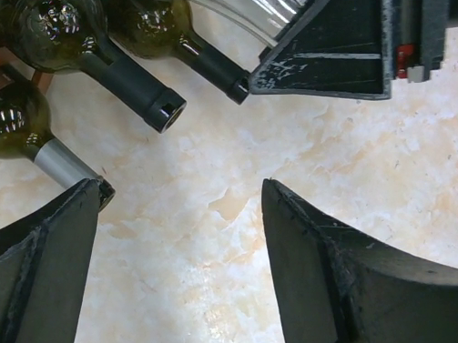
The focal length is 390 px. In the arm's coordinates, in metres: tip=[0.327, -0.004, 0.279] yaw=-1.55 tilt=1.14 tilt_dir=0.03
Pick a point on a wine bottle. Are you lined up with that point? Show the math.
Wine bottle: pixel (4, 118)
Spot straight below the gripper: (183, 226)
Error right in the picture ≈ -0.146 m
Error up in the picture ≈ 0.081 m
Picture right, in the arm's axes = (cos(yaw), sin(yaw)) = (cos(-1.55), sin(-1.55)) = (0.021, -1.000)
Picture up, in the arm's axes = (-sin(yaw), cos(yaw)) = (1.000, 0.021)
Move = error right × picture right + error up × picture up = -0.146 × (0.021, -1.000) + 0.081 × (1.000, 0.021) = (0.078, 0.148) m
Goal = tip + move = (0.327, -0.004) + (0.078, 0.148) = (0.405, 0.144) m
Length of the move = √(0.078² + 0.148²) = 0.167 m
Lined up (within 0.02 m)? 0.167 ≥ 0.02, so no
